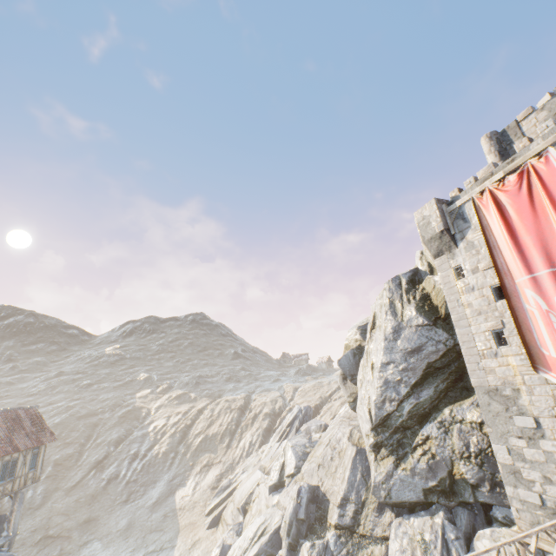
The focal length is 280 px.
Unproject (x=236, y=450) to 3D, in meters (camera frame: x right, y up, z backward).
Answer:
(-6.57, -27.47, -44.28)

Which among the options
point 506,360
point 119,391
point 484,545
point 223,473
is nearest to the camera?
point 506,360

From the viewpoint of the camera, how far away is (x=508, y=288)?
11.6 m

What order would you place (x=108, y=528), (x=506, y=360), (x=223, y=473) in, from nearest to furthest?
(x=506, y=360)
(x=108, y=528)
(x=223, y=473)

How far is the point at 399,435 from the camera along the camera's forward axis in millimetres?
16984

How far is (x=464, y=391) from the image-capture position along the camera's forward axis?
15.2m

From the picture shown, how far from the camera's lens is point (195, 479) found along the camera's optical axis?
130 ft

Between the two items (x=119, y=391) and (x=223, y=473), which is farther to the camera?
(x=119, y=391)

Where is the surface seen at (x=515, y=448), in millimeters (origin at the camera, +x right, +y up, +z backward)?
(9542, -6855, -11164)

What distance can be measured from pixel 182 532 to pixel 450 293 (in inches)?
1487

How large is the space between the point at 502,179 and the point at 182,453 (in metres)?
52.9

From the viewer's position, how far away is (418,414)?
16.3 m

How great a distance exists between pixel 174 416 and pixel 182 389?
15332mm

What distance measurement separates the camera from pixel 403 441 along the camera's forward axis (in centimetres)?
1680

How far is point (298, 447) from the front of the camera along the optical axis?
29.3 meters

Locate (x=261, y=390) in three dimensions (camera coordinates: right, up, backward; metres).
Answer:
(-3.90, -27.32, -67.50)

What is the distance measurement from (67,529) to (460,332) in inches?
1836

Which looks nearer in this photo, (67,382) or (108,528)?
(108,528)

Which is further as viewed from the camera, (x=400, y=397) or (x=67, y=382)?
(x=67, y=382)

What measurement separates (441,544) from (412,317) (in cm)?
1117

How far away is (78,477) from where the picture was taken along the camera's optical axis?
133 ft

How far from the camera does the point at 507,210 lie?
38.3 ft

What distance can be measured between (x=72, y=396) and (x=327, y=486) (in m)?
69.1
